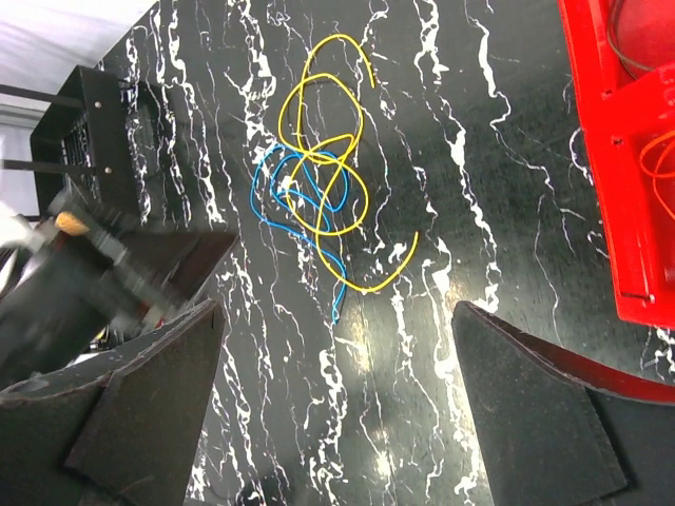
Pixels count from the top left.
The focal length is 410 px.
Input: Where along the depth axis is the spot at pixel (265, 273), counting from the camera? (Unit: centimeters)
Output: ~47.7 cm
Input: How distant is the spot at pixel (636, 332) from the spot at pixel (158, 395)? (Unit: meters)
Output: ~0.300 m
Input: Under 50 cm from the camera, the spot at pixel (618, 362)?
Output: yes
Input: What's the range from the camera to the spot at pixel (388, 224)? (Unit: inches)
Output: ~14.9 in
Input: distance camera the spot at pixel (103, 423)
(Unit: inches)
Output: ~3.0 in
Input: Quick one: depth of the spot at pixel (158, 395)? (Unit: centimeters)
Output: ~9.7 cm
